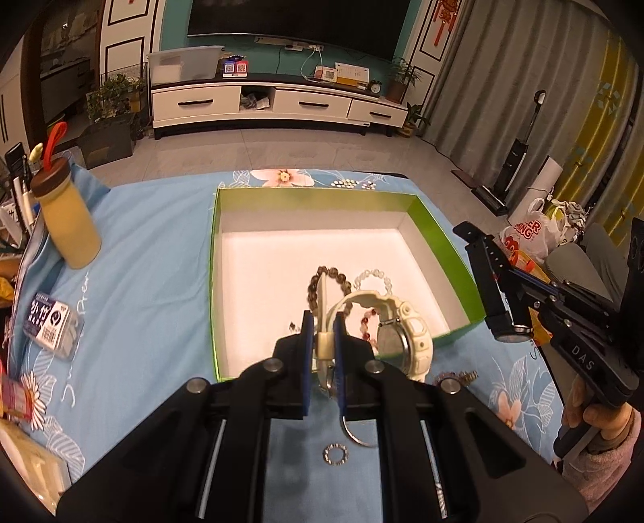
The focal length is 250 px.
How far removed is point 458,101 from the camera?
1.85m

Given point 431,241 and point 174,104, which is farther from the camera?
point 174,104

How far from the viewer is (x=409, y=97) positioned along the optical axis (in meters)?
2.03

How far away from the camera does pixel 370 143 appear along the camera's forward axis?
6.149 ft

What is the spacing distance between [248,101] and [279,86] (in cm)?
24.5

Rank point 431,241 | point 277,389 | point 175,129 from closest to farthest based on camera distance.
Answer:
1. point 277,389
2. point 431,241
3. point 175,129

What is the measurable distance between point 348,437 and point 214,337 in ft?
0.49

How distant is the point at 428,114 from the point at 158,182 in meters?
2.77

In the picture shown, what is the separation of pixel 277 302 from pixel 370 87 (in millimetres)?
2158

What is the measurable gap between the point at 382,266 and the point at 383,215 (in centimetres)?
8.0

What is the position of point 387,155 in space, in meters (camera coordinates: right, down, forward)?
(0.515, -0.782, 1.788)

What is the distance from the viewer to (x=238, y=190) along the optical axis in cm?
26.2

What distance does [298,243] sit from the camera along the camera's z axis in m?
0.32

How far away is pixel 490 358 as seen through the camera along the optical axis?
0.27 m

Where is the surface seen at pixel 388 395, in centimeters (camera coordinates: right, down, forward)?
(2.0, 4.2, 6.3)

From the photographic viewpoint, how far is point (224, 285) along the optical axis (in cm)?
25.9

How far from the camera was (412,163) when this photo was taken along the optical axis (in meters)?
1.83

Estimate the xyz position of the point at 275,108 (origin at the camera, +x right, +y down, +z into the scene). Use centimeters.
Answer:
(-32.3, -102.9, 149.8)

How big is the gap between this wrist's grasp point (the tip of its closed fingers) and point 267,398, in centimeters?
6.9

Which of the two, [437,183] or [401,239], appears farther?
[437,183]

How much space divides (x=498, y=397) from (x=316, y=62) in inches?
86.39

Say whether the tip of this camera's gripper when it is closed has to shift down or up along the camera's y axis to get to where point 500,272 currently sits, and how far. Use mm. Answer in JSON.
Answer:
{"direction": "up", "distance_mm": 21}

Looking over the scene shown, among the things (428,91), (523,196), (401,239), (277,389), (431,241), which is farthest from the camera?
(428,91)

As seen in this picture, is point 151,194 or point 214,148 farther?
point 214,148

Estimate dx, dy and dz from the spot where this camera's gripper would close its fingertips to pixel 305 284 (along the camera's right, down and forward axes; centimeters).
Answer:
(-1.9, -0.1, 15.5)

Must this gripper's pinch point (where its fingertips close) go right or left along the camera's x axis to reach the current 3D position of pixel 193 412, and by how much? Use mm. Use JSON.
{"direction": "left", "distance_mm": 35}

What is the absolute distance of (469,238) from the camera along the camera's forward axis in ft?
0.50
